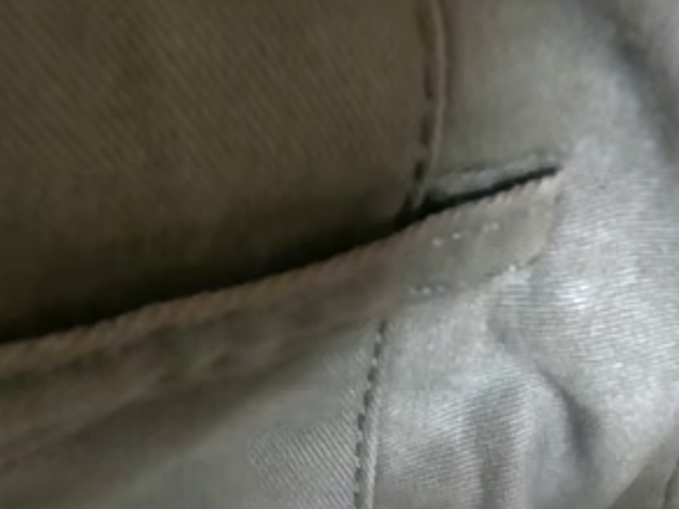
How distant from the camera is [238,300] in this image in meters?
0.068

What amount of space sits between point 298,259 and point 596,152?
0.095 feet

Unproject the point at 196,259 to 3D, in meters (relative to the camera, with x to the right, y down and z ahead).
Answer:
(-0.013, 0.000, 0.069)

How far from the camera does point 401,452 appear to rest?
7.5cm

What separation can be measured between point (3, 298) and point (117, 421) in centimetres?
1.5

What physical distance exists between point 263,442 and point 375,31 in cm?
4.0

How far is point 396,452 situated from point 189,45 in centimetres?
4.3

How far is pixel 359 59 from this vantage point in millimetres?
63

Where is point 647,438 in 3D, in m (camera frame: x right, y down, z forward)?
(0.033, 0.019, 0.077)

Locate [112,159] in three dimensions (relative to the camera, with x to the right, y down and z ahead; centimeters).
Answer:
(-1.9, -0.8, 6.5)

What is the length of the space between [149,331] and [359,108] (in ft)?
0.087

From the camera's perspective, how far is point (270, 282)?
0.224ft

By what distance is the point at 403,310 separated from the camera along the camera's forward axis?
0.230 ft

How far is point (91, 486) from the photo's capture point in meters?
0.073

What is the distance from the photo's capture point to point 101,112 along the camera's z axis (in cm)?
6.4

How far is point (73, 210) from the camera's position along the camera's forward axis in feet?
0.216

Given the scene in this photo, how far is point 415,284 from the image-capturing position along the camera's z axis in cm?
6.9
